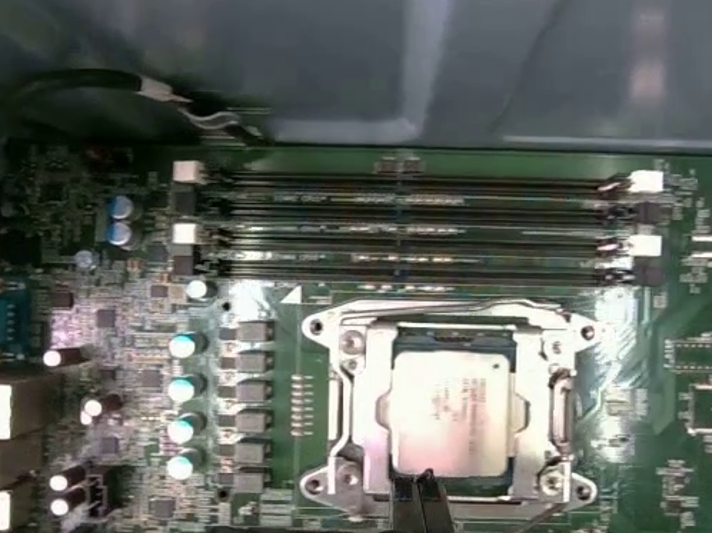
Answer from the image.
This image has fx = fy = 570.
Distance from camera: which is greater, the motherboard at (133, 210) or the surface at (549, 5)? motherboard at (133, 210)
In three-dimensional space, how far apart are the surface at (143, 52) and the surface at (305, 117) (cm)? 5.7
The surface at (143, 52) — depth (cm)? 14.4
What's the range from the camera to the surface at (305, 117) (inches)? 7.4
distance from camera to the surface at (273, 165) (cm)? 20.3
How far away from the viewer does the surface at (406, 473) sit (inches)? 7.3
